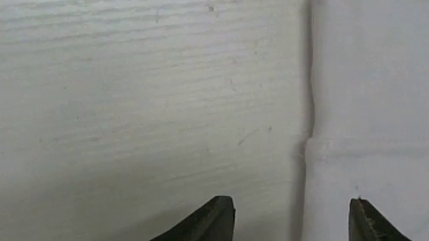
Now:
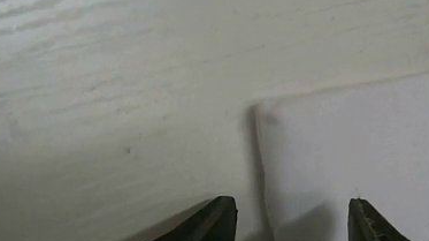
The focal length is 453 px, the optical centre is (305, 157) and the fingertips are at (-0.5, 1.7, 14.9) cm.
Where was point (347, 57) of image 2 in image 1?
out of view
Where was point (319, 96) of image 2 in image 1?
[369, 0]
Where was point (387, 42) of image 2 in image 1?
out of view
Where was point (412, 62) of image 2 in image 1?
out of view
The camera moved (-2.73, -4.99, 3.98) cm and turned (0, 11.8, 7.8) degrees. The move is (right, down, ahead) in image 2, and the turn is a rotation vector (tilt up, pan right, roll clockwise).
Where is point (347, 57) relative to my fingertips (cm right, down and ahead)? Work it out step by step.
In image 1: out of view, so can't triangulate
Depth by eye ≈ 18.3 cm
Right of the camera = (x - centre x) * depth / focal length = (347 - 305) * 18.3 / 453 = 1.7 cm
Down from the camera = (y - centre y) * depth / focal length = (57 - 157) * 18.3 / 453 = -4.0 cm
From the fingertips = (right, down, depth) - fingertips = (1.7, -4.0, 18.3) - (-0.5, 1.7, 14.9) = (2.2, -5.7, 3.4) cm
Would the fingertips close on that exact spot? no
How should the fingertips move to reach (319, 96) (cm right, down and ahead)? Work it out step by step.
In image 1: (369, 0)
Lens distortion: small
Without the rotation = (369, 0) rotated by (0, -11.8, -7.8) degrees = (254, 0)
Shift in y = 0 - 96 = -96 px
Pixels from centre = 0 - 157 = -157 px
Depth = (focal length * move down - pixels from centre * move ahead) / shift = (453 * (-4.99) - (-157) * 3.98) / (-96) = (-2260.47 - (-624.86)) / (-96) = -1635.61 / (-96) = 17.0 cm
Right of the camera = (x - centre x) * depth / focal length = (319 - 305) * 17.0 / 453 = 0.5 cm
Down from the camera = (y - centre y) * depth / focal length = (96 - 157) * 17.0 / 453 = -2.3 cm
From the fingertips = (right, down, depth) - fingertips = (0.5, -2.3, 17.0) - (-0.5, 1.7, 14.9) = (1.0, -4.0, 2.1) cm
Would the fingertips close on that exact spot? no
